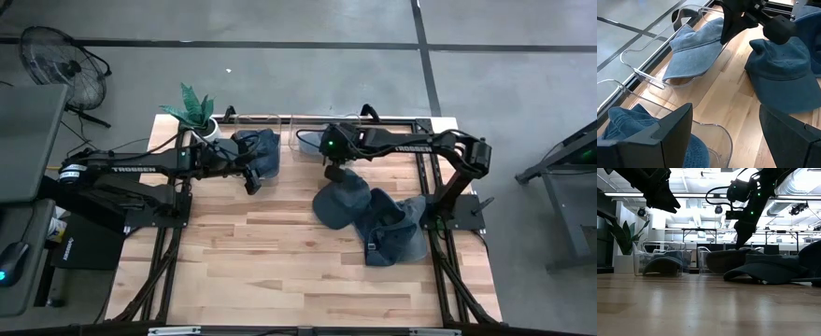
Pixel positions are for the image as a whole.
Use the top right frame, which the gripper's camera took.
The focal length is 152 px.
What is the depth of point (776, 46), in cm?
39.8
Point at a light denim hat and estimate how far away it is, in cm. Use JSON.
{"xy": [692, 51], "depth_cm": 33.8}
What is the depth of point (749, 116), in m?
0.330
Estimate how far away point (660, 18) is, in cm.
225.4
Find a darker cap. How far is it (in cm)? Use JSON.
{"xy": [784, 70], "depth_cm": 32.6}
